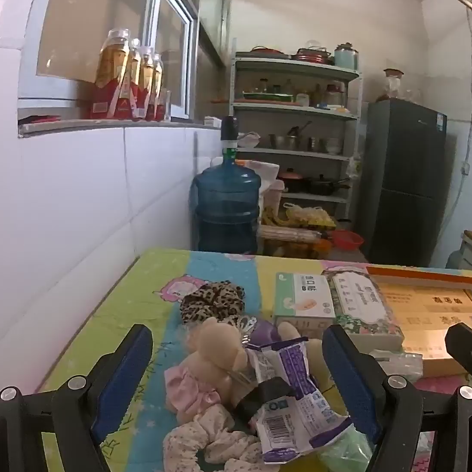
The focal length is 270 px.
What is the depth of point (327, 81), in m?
1.891
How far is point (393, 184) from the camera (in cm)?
174.6
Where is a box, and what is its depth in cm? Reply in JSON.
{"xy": [303, 297], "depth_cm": 29.2}
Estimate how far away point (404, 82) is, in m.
1.787
